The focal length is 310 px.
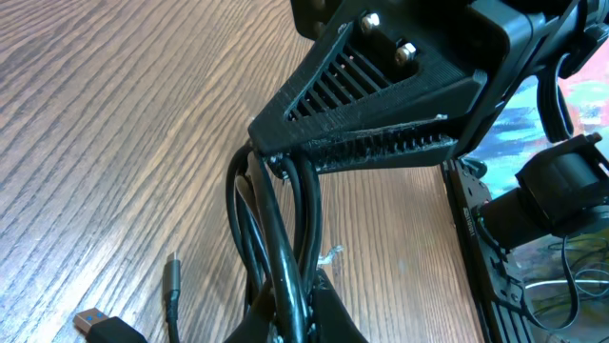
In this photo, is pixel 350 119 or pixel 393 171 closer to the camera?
pixel 350 119

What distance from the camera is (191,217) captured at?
0.741ft

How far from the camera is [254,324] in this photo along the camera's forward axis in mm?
60

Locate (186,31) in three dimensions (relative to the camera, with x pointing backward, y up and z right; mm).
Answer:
(-344, 157, -134)

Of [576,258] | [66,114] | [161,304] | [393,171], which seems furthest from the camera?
[576,258]

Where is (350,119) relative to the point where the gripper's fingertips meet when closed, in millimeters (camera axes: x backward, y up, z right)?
(-10, 51, 16)

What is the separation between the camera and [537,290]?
46.91 inches

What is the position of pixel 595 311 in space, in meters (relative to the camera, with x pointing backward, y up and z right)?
(-1.030, -0.466, 0.971)

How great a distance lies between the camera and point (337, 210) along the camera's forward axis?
1.027ft

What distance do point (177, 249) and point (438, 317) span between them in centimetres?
25.6

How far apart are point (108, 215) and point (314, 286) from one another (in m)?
0.176

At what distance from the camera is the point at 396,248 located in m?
0.330

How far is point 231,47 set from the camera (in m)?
0.375

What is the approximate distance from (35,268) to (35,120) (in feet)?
0.336

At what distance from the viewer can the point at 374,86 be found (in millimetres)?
109

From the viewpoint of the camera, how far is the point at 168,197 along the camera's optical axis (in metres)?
0.225

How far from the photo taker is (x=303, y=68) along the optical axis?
119 millimetres

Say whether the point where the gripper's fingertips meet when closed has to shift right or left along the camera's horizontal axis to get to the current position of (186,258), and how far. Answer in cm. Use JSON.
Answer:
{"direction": "left", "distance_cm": 8.0}

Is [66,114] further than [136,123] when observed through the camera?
No

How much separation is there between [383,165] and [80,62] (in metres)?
0.261

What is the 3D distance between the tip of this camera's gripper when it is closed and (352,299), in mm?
187

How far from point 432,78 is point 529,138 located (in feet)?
3.563

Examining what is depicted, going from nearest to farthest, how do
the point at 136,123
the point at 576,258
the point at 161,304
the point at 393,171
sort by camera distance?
the point at 161,304 < the point at 136,123 < the point at 393,171 < the point at 576,258

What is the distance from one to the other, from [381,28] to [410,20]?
0.034 ft

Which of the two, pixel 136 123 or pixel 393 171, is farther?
pixel 393 171

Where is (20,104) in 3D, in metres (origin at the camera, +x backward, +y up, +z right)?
(-0.206, 0.045, -0.192)

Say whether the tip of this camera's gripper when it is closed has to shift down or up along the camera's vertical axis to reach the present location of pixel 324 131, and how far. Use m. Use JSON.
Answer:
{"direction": "up", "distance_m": 0.047}
